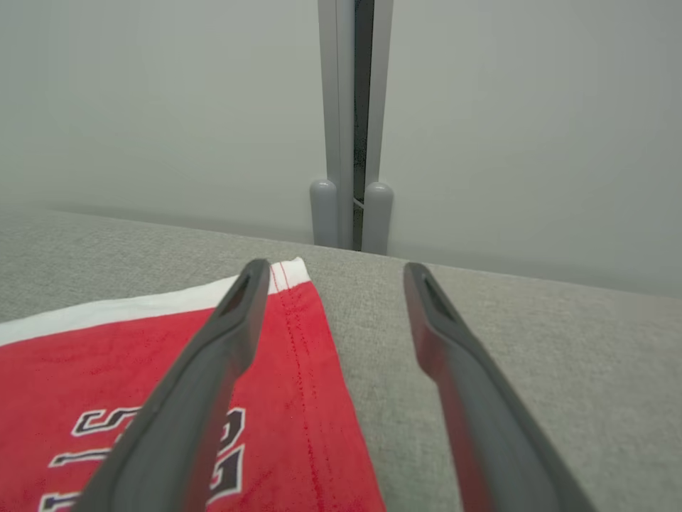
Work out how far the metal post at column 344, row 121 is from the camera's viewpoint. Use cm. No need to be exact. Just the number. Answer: 41
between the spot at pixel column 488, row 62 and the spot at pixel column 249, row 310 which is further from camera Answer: spot at pixel column 488, row 62
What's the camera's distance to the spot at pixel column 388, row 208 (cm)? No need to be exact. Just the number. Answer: 47
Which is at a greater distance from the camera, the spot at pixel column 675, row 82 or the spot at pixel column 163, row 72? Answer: spot at pixel column 163, row 72
